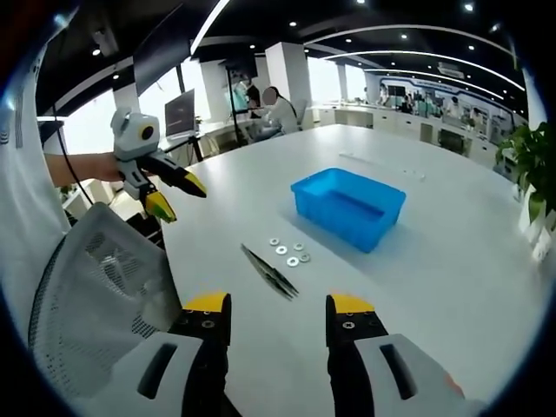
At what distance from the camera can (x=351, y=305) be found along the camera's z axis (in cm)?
8.2

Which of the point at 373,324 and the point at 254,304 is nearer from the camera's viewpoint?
the point at 373,324

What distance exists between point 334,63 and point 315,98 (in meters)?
1.521

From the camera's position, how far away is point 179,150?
1.008 meters

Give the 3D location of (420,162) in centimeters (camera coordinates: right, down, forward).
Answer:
(48.9, -17.4, 48.3)

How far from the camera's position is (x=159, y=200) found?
195 mm

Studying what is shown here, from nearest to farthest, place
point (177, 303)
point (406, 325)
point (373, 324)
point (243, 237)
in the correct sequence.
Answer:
point (373, 324), point (406, 325), point (177, 303), point (243, 237)

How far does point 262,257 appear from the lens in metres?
0.254

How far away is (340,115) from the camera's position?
2.774 meters

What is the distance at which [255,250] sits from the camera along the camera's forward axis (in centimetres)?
26.8

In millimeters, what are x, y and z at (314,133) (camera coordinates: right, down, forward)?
(194, -439, 937)

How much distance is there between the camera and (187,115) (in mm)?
738

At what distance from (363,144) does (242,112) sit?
1.524 metres

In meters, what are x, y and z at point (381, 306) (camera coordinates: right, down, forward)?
(0.114, 0.104, 0.164)

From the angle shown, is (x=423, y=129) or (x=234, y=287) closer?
(x=234, y=287)

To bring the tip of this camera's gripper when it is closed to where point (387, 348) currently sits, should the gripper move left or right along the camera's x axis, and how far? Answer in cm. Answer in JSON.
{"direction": "right", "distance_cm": 3.6}

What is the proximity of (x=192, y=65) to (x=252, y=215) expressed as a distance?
4.698 meters

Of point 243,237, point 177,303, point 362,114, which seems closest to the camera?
point 177,303

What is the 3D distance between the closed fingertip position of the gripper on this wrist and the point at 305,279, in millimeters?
95

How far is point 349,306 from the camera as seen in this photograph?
0.268 ft

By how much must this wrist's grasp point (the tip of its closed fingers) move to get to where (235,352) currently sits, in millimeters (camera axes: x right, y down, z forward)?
(-48, 79, 18)

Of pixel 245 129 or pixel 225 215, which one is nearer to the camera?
pixel 225 215

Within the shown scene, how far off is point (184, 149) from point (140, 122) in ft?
3.192

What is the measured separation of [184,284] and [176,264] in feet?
0.162

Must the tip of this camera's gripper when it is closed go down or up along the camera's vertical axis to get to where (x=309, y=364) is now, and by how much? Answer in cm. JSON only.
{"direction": "down", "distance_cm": 8.0}

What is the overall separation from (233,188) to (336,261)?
12.89 inches

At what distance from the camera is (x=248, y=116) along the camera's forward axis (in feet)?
7.018
